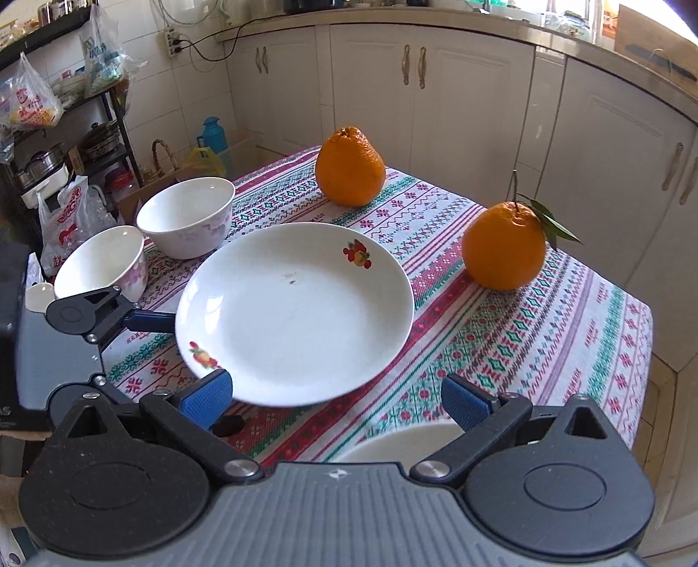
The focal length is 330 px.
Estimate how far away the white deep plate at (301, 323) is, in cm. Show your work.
Actual size ≈ 18.0 cm
Opposite edges: (176, 340), (411, 288)
Apparent size = sqrt((411 - 176)^2 + (340 - 288)^2) = 241 px
Distance from the camera = focal length * actual size / apparent size = 330 * 18.0 / 241 = 24.6 cm
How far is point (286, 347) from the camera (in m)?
0.25
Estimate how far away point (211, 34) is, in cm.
120.8
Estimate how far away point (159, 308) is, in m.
0.28
